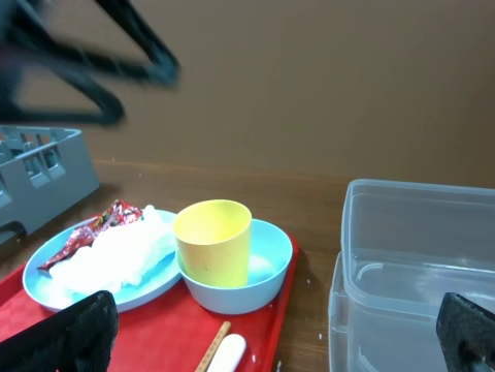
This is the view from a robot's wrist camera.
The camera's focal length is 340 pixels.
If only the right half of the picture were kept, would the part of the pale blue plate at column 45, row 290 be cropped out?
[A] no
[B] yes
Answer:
B
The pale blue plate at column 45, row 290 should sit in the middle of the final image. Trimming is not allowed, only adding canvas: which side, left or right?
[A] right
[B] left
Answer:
B
